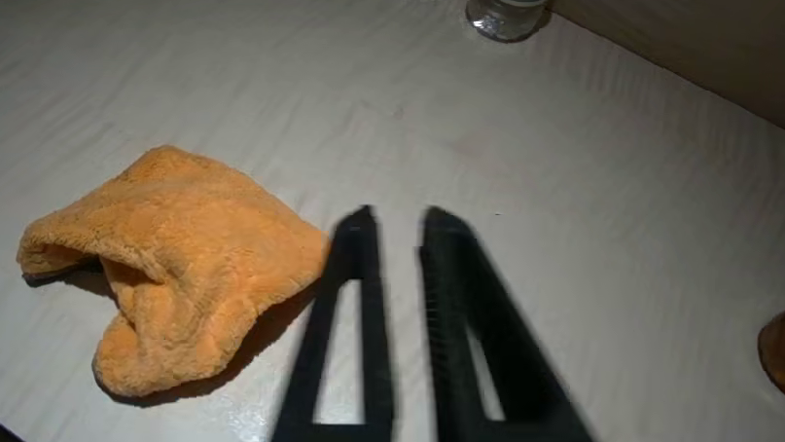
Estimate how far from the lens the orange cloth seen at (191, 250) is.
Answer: 0.332 meters
